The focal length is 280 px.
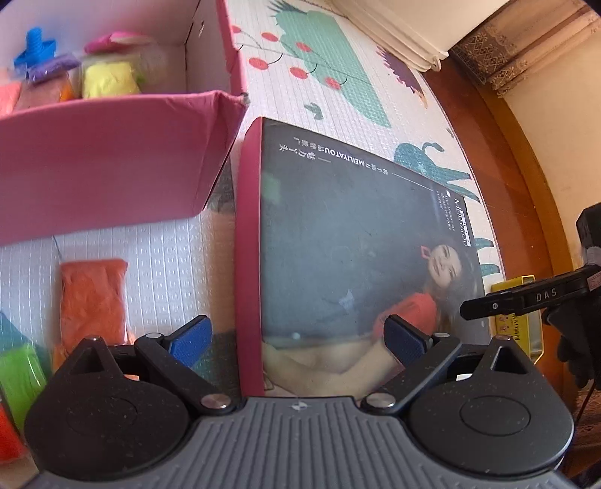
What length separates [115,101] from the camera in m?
0.065

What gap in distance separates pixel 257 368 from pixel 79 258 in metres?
0.127

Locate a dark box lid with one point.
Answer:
[357, 241]

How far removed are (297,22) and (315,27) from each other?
3.6cm

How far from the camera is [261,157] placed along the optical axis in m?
0.181

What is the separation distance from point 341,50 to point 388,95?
0.105m

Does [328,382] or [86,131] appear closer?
[86,131]

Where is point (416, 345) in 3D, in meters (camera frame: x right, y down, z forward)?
(0.047, 0.037, 0.100)

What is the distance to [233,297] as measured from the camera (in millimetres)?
177

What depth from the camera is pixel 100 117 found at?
6.8 cm

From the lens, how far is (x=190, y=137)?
0.099 metres

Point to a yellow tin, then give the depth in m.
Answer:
(526, 320), 0.298 m

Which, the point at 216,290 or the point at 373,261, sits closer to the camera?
the point at 216,290

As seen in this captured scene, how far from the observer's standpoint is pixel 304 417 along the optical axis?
0.178ft

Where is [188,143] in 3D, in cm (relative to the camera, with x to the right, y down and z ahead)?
(-4.4, -4.3, 10.2)

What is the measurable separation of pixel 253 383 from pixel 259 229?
3.49 inches

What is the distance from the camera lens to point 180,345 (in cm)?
9.9

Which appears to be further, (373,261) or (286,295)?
(373,261)

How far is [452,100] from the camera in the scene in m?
0.590

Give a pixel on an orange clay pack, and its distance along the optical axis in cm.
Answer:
(92,301), 12.0 cm

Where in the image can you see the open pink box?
[113, 166]
